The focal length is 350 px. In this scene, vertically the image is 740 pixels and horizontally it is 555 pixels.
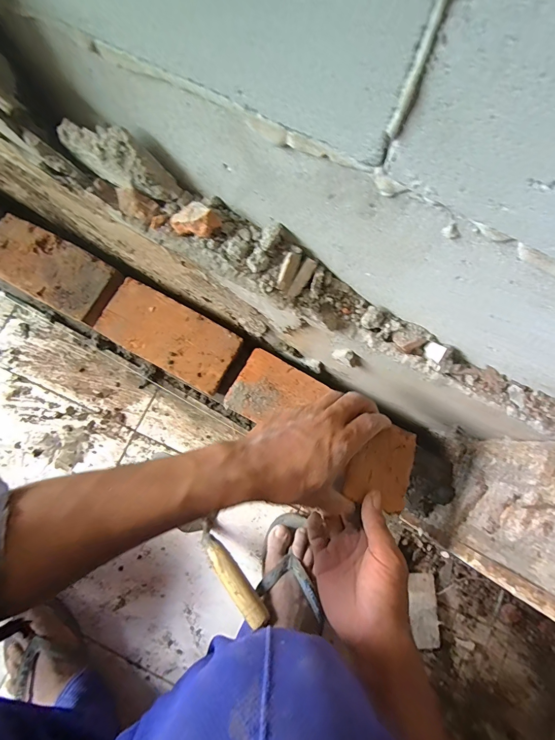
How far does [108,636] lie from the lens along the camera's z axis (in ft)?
1.756

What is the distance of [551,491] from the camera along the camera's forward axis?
30.5 centimetres

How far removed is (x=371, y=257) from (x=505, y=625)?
2.110 ft

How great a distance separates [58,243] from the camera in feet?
1.673

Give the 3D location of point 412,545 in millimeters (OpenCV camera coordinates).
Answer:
(219, 285, 572)

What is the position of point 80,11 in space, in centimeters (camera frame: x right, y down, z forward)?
(-11.2, -20.3, 20.0)

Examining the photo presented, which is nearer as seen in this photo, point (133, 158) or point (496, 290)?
point (496, 290)

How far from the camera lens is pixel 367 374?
1.393 ft

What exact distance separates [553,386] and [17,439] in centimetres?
73.2

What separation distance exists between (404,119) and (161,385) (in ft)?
1.759

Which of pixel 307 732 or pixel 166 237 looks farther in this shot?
pixel 166 237

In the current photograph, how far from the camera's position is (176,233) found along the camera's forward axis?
313 mm

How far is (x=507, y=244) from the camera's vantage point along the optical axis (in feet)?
0.633

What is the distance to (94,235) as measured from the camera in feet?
1.613

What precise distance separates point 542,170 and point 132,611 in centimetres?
68.7

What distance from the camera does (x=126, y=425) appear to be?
0.593 m

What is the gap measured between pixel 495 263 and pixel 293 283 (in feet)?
0.505

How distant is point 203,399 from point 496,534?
444 millimetres

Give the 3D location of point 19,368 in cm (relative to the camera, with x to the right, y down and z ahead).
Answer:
(-44.6, -0.2, 60.8)

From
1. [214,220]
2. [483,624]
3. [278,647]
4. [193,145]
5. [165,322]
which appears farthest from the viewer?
[483,624]

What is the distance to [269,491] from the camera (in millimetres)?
293

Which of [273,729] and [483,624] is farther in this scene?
[483,624]

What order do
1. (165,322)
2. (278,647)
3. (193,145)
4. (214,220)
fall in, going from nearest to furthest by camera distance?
(278,647) < (193,145) < (214,220) < (165,322)
